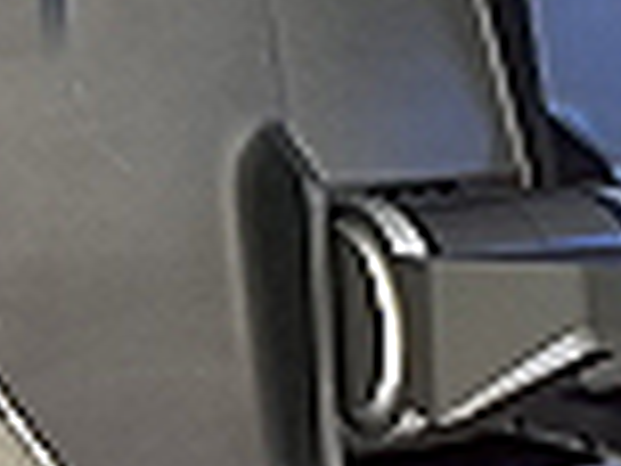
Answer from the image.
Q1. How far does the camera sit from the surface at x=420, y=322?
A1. 371 mm

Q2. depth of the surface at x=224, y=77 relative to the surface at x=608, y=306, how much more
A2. 127 mm

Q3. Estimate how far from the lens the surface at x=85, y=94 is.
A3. 412 mm

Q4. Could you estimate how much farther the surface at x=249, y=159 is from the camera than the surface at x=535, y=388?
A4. 88 mm

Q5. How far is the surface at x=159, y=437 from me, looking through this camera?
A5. 402 mm

